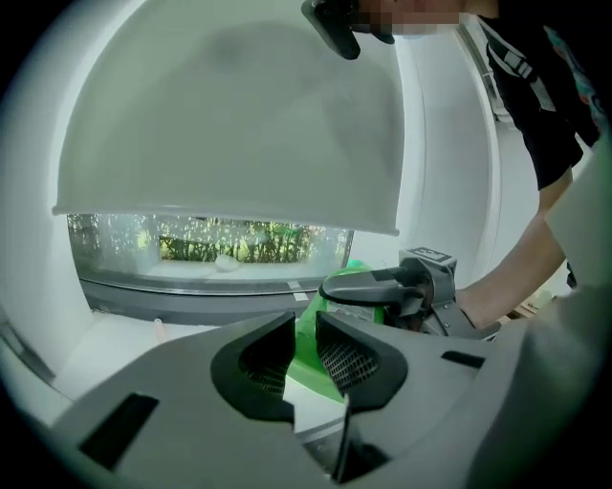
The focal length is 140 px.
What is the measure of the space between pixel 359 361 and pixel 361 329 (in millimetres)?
18

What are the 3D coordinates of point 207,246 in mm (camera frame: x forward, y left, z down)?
(545, 418, 10)

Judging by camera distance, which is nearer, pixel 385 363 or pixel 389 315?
pixel 385 363

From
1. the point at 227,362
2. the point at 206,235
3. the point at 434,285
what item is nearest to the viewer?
the point at 227,362

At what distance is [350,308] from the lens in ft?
0.374

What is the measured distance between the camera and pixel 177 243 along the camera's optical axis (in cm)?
51.7

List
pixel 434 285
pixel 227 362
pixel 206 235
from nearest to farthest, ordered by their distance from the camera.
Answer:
pixel 227 362
pixel 434 285
pixel 206 235

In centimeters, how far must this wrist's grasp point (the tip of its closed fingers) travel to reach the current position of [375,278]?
6.4

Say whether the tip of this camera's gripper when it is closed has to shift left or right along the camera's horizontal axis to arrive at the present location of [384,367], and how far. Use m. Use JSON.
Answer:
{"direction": "right", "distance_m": 0.025}

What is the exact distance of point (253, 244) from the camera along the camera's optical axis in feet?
1.874

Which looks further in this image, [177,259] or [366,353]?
[177,259]

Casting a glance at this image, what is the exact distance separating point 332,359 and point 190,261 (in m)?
0.704

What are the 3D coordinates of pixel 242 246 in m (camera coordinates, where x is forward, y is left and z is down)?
(0.567, 0.260, 0.010)

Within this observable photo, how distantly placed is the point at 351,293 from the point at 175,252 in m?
0.750

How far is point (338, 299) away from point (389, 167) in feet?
1.712

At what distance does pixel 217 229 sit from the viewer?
1.742 feet

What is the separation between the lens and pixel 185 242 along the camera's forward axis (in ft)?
1.712

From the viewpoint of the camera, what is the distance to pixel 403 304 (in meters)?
0.116

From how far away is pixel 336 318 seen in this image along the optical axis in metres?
0.092

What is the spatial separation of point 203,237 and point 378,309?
65.1cm

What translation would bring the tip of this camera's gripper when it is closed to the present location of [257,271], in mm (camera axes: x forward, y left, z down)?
(487, 213, 64)

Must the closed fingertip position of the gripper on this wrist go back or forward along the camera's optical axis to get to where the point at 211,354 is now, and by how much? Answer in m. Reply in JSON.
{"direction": "back", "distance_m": 0.061}

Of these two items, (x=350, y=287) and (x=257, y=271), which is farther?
(x=257, y=271)

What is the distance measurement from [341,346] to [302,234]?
52.7 cm

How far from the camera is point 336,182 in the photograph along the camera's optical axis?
0.416 meters

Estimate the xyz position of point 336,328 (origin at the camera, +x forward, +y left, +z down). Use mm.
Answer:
(80, -19, 51)

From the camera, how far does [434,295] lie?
0.099m
